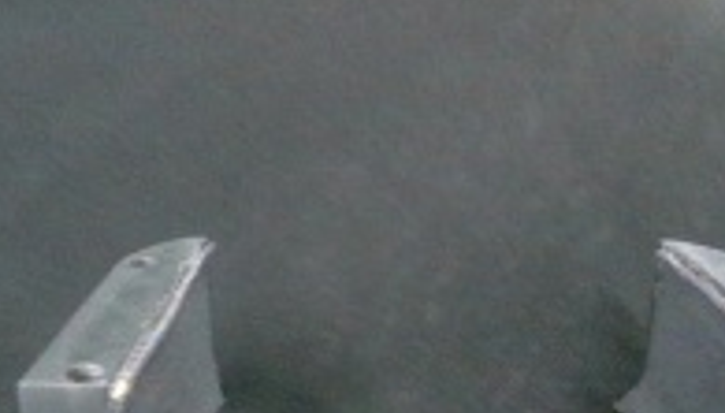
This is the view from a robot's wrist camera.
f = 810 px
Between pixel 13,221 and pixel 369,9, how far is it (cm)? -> 8.9
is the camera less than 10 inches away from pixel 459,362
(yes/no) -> yes
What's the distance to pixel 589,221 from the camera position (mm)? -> 152
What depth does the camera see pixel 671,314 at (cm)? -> 9.7
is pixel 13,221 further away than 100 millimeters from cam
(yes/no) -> yes
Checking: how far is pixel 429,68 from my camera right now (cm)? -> 17.6
